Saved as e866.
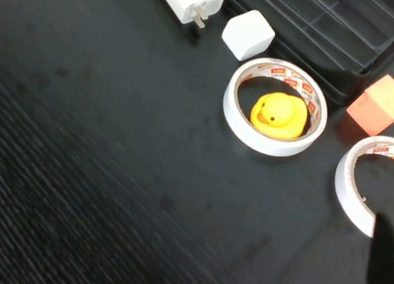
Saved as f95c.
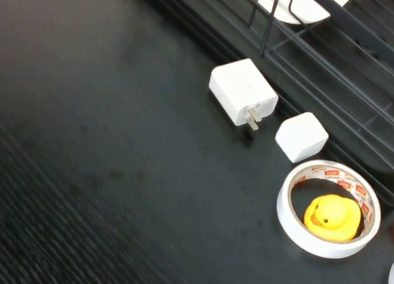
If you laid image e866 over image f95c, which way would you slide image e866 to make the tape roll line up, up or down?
down
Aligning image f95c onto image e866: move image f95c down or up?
up
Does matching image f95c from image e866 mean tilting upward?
yes
